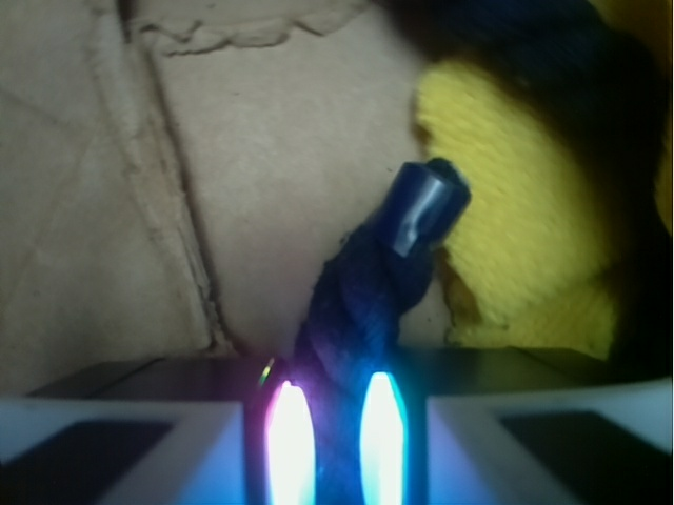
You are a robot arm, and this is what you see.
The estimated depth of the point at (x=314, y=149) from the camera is 2.4 in.
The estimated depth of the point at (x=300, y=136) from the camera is 2.4 in.
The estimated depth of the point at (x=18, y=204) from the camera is 2.4 in.
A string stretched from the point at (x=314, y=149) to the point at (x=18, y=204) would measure 2.3 in.
